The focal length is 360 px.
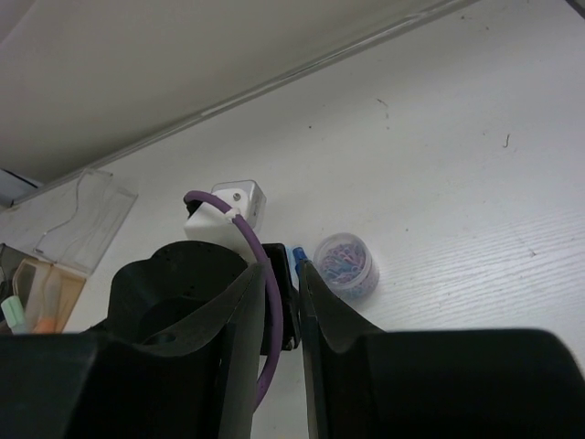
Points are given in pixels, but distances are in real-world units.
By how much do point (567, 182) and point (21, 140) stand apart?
2.978 ft

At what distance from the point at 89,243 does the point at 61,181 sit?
23.6cm

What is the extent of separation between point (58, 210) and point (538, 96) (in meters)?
0.807

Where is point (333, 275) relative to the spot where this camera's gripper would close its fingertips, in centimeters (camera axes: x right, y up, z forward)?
(4.4, -3.4, 21.4)

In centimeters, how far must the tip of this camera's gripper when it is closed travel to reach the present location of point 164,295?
6.4

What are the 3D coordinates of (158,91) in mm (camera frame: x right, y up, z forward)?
(-242, 233, 641)

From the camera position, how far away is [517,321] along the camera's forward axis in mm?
327

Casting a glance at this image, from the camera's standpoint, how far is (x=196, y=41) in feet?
1.846

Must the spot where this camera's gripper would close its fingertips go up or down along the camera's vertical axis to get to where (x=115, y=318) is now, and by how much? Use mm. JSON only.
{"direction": "down", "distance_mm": 34}

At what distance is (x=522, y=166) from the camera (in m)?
0.390

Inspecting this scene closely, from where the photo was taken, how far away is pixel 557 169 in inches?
14.73

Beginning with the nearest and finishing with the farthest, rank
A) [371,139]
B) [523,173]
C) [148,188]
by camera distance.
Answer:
1. [523,173]
2. [371,139]
3. [148,188]

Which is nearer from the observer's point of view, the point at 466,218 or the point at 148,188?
the point at 466,218

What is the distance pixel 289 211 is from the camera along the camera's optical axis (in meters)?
0.483

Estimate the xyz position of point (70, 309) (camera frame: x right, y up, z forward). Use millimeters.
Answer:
(-350, -137, 561)

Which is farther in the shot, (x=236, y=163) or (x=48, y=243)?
(x=48, y=243)

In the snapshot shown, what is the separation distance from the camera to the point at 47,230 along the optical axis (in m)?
0.684

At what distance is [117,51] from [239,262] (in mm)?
511

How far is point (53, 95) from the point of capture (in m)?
0.623

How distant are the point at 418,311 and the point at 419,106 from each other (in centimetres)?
27.3

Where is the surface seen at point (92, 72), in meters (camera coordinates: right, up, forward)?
(-0.331, 0.246, 0.588)

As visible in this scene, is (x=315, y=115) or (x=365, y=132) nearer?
(x=365, y=132)

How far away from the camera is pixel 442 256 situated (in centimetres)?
37.9

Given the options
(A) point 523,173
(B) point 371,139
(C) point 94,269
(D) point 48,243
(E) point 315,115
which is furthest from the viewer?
(D) point 48,243

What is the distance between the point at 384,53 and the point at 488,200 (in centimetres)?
29.4

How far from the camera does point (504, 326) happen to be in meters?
0.330

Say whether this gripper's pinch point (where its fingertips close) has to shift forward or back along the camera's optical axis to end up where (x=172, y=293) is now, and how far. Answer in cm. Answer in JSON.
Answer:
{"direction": "forward", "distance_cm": 2.7}
